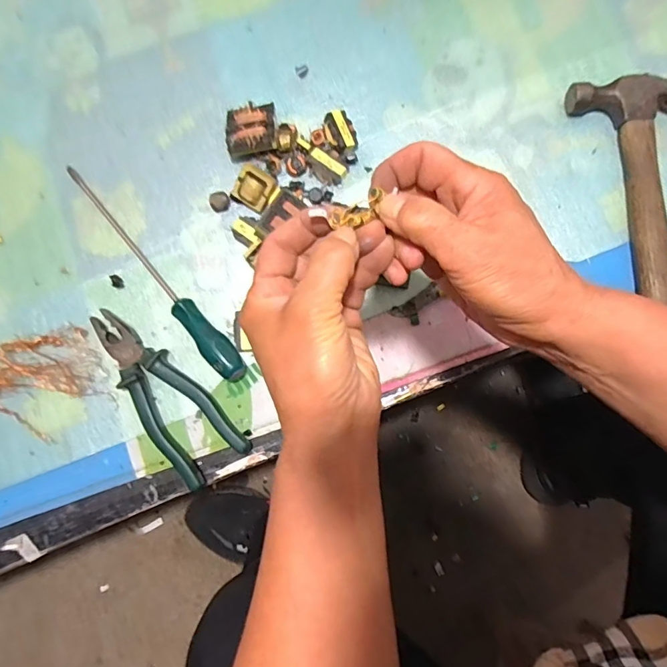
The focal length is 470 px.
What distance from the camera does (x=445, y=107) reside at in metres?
0.492

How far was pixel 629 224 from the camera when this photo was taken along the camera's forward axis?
460 mm

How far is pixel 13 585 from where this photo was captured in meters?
0.735

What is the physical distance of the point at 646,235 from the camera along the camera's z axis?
1.457ft

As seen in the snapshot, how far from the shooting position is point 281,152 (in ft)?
1.594

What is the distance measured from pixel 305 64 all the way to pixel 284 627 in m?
0.510

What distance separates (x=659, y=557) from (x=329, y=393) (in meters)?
0.329

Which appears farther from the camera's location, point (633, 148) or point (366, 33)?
point (366, 33)

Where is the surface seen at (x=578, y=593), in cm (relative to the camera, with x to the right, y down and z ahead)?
(35.3, 37.5, 68.2)

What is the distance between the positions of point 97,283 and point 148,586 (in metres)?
0.510

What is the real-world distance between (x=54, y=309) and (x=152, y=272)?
0.108 m

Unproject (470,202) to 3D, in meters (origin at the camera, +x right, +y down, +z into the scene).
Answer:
(0.071, -0.068, 0.244)

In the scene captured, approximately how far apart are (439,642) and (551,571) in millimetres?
193

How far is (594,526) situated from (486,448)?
0.188 metres

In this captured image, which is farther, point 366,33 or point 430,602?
point 430,602

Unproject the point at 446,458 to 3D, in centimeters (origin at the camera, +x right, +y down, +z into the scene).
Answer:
(17.4, 19.2, 72.9)

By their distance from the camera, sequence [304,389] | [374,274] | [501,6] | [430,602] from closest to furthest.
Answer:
[304,389] → [374,274] → [501,6] → [430,602]

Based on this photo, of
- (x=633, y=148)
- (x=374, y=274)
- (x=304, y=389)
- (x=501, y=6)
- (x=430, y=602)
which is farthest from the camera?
(x=430, y=602)

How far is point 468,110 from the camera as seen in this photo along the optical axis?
1.604 feet

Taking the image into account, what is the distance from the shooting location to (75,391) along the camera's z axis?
1.559ft

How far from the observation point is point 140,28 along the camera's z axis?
519 mm

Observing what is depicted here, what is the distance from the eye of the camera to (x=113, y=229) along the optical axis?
19.46 inches

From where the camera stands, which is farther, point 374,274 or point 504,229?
point 374,274
